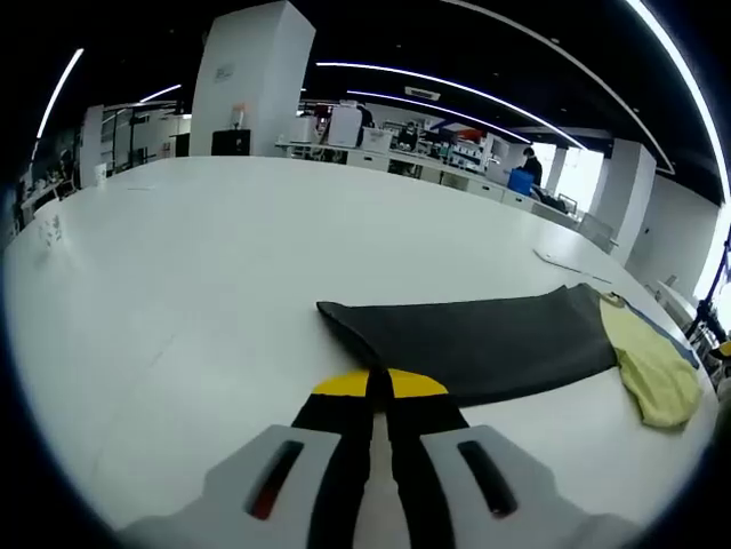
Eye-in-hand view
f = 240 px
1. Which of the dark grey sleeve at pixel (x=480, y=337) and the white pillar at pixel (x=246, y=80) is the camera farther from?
white pillar
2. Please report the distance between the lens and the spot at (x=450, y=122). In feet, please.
17.8
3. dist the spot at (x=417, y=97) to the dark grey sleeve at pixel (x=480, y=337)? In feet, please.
22.3
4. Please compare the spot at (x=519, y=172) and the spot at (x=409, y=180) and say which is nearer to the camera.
spot at (x=409, y=180)
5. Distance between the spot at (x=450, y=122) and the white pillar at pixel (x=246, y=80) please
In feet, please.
17.9
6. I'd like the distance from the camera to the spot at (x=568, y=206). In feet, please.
10.8
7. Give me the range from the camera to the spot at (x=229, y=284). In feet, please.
0.6
